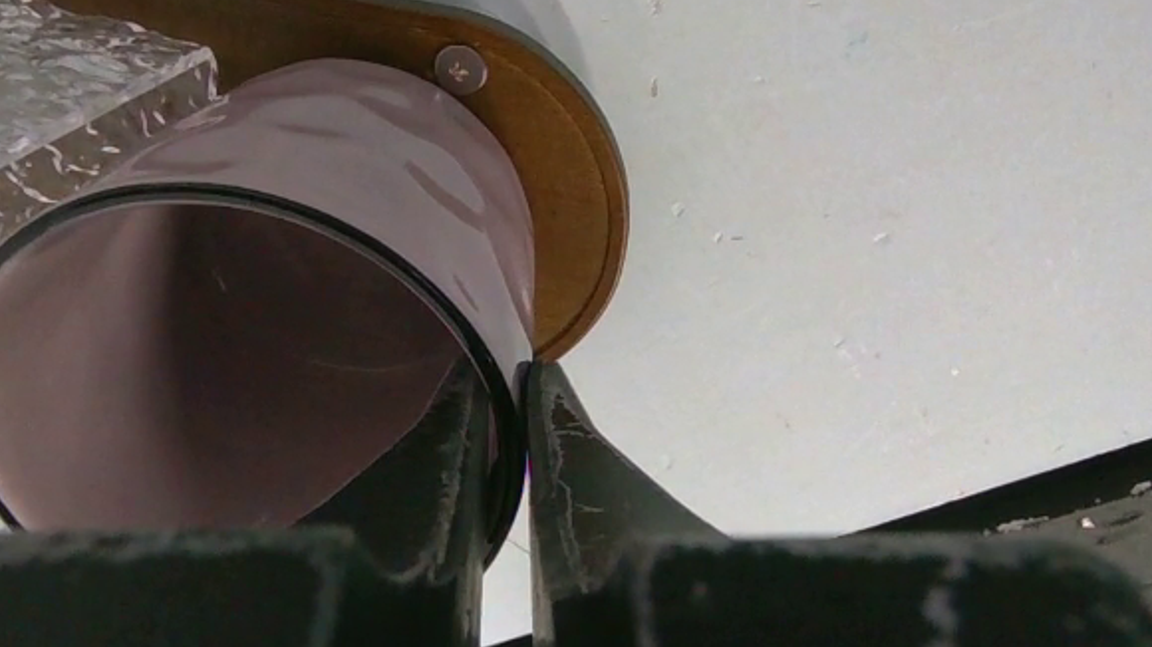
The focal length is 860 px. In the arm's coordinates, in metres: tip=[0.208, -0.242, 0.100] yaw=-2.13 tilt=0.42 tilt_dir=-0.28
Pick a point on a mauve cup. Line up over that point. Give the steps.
Mauve cup: at (221, 324)
Where the gripper would land: (547, 232)
Error right in the picture ≈ -0.067 m
Error up in the picture ≈ -0.009 m
Picture right, in the arm's axes = (cos(yaw), sin(yaw)) = (cos(-2.13), sin(-2.13)) = (-0.531, -0.848)
Picture up, in the arm's axes = (-sin(yaw), cos(yaw)) = (0.848, -0.531)
Move = error right × picture right + error up × picture up = -0.067 × (-0.531, -0.848) + (-0.009) × (0.848, -0.531) = (0.028, 0.062) m
New position = tip + move = (0.208, -0.242) + (0.028, 0.062) = (0.236, -0.180) m
Length of the move = √(0.028² + 0.062²) = 0.068 m
Lined up before the move (within 0.02 m)? 0.068 ≥ 0.02, so no
